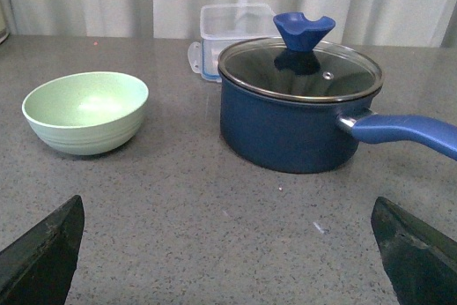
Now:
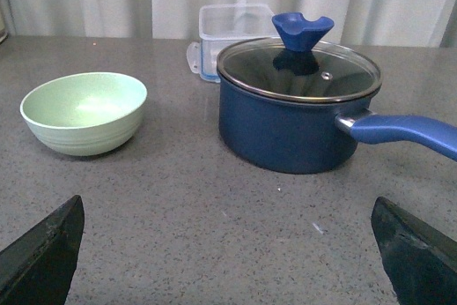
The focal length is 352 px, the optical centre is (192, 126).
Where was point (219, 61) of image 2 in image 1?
[221, 60]
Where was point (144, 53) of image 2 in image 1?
[145, 52]
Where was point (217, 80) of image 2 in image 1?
[219, 80]
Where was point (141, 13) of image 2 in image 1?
[142, 13]
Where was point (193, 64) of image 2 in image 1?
[194, 64]
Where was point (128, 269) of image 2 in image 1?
[130, 268]
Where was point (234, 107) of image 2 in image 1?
[235, 107]
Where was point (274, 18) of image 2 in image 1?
[275, 18]
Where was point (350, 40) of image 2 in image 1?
[351, 41]
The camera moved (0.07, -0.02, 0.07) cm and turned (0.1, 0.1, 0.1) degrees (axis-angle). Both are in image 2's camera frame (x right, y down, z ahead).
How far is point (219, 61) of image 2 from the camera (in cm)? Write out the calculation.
In image 1: (221, 60)
Lens distortion: small
With the camera's turn undone = (221, 60) rotated by (-0.1, -0.1, -0.1) degrees = (220, 61)
Parallax in x = 220 - 219 = 1 px, too small to triangulate
Depth by eye ~ 37.9 cm
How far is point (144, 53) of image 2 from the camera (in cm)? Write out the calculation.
In image 1: (145, 52)
Lens distortion: small
With the camera's turn undone = (145, 52) rotated by (-0.1, -0.1, -0.1) degrees = (144, 53)
Parallax in x = 144 - 144 = 0 px, too small to triangulate
Depth by eye ~ 67.2 cm
